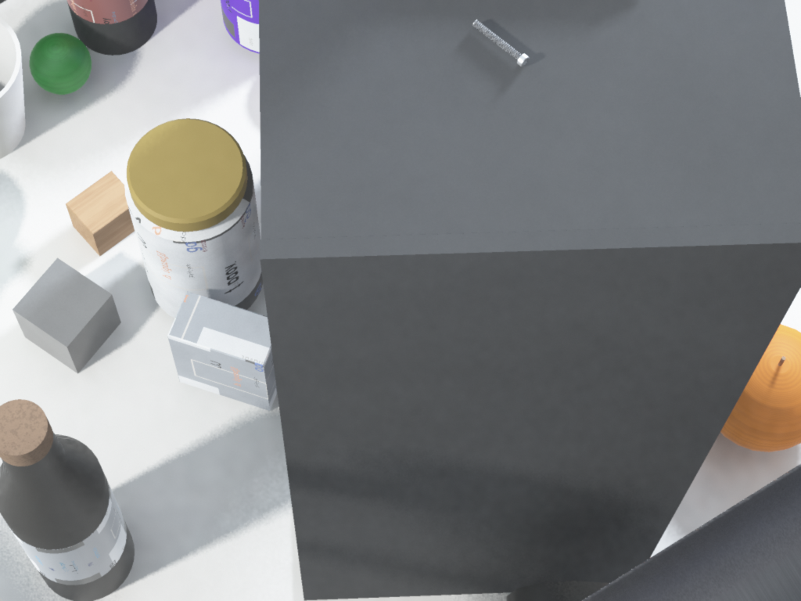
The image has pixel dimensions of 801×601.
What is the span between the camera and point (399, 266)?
618 millimetres

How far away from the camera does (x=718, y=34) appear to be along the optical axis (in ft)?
2.138

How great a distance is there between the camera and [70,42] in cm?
116.7

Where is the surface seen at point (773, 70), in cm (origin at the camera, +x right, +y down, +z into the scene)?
(14.2, -8.8, 64.5)

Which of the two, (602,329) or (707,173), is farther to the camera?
(602,329)

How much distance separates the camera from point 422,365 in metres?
0.707

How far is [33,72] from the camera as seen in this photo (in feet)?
3.841

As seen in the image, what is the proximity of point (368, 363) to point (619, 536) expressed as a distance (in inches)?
11.93

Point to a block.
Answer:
(67, 315)

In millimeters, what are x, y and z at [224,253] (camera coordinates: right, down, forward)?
(-108, -29, 1031)

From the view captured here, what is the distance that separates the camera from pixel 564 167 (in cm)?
62.6

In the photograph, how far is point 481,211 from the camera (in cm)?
61.8

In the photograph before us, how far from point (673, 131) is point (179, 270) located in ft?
1.559

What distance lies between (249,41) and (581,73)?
58.8 cm

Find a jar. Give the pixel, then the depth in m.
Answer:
(195, 214), 0.989 m

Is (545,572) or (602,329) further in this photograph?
(545,572)

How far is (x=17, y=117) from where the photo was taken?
1147 millimetres

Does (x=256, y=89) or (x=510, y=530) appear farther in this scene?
(x=256, y=89)

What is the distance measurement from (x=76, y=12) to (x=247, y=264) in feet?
0.796
